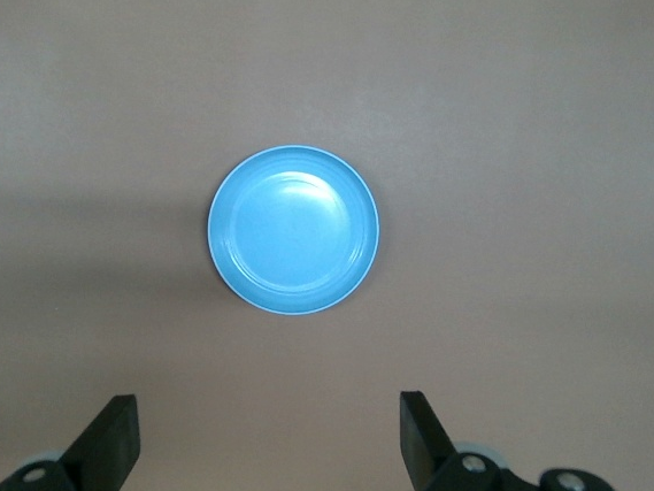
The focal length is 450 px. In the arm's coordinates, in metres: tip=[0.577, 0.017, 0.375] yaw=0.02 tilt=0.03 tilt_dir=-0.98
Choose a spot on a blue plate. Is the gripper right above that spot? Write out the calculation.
Blue plate: pixel (293, 230)
Spot straight below the gripper: (283, 242)
Gap right in the image ≈ 0.012 m
Gap up in the image ≈ 0.015 m
Image right, in the arm's axes = (cos(yaw), sin(yaw)) = (cos(0.02), sin(0.02)) = (1.000, 0.020)
Image up, in the arm's axes = (-sin(yaw), cos(yaw)) = (-0.020, 1.000)
Move = gap right × image right + gap up × image up = 0.012 × (1.000, 0.020) + 0.015 × (-0.020, 1.000) = (0.012, 0.015) m
New position = tip + move = (0.577, 0.017) + (0.012, 0.015) = (0.589, 0.032) m
Length of the move = √(0.012² + 0.015²) = 0.019 m
Lined up (within 0.02 m)? 0.019 < 0.02, so yes
